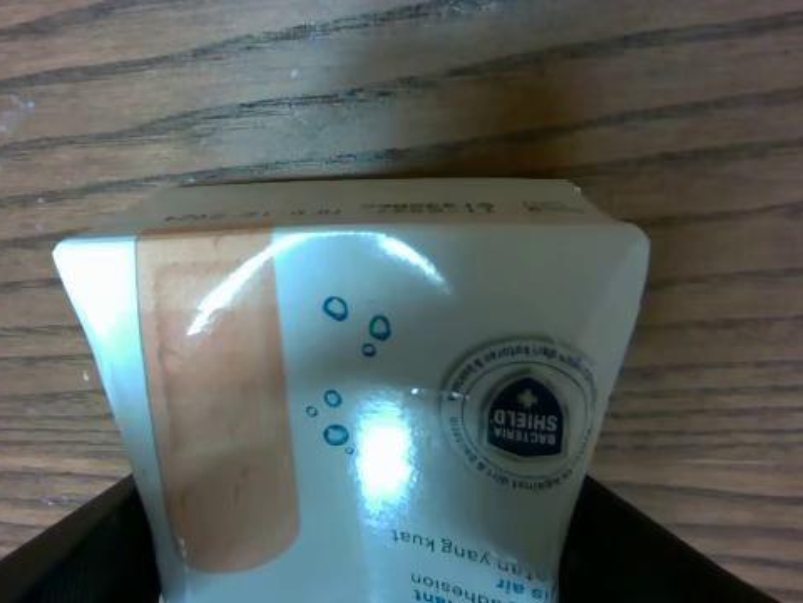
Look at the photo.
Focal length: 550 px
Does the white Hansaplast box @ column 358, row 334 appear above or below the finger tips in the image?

above

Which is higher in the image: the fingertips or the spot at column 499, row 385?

the spot at column 499, row 385

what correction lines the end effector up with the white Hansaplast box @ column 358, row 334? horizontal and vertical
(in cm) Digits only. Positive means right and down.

(0.1, -4.0)

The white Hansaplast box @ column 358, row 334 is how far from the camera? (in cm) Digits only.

6.6

